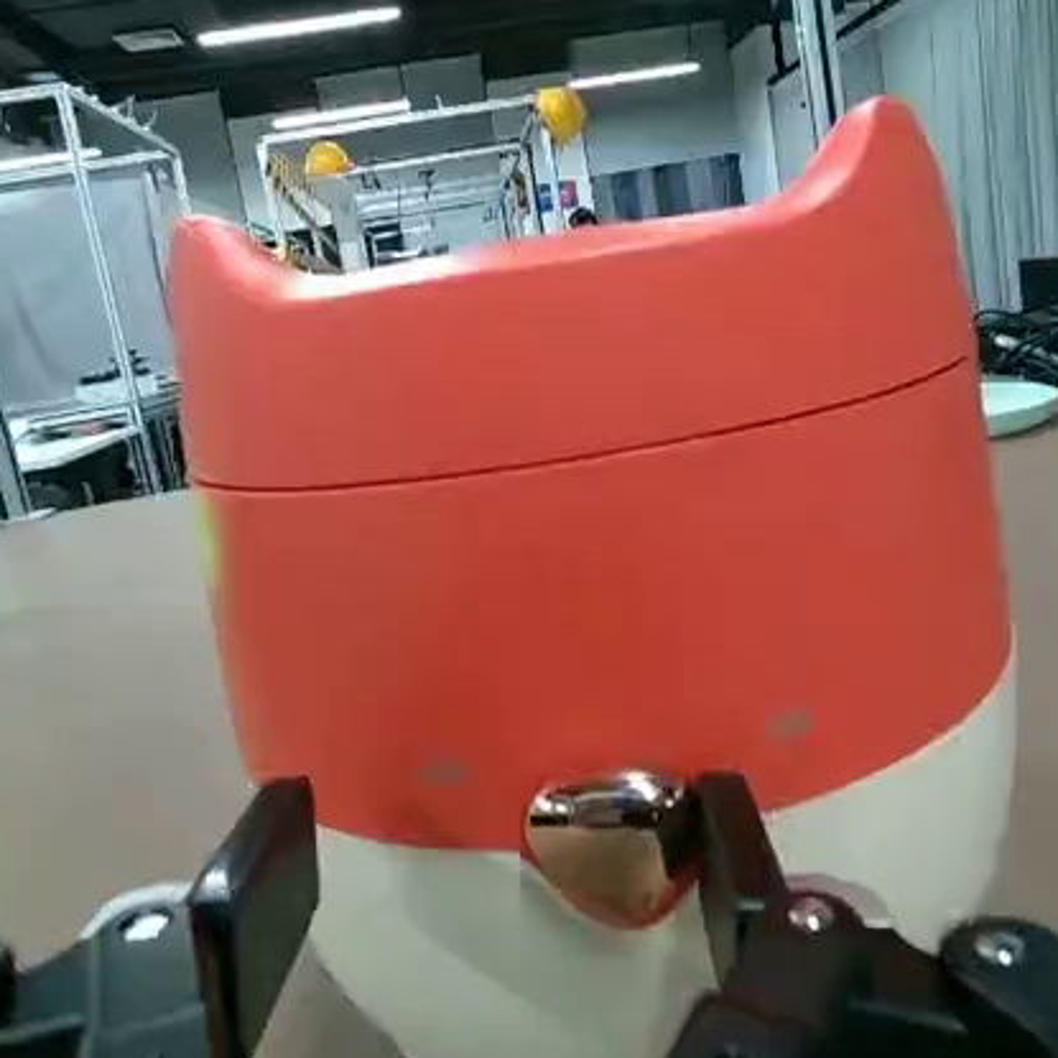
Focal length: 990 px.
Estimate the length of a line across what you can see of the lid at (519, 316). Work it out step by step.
Real size ~ 13.6 cm
Edges: (183, 375), (954, 240)
Apparent size = sqrt((954 - 183)**2 + (375 - 240)**2) = 783 px
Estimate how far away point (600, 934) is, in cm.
16.1
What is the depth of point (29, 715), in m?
0.526
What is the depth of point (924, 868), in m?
0.172
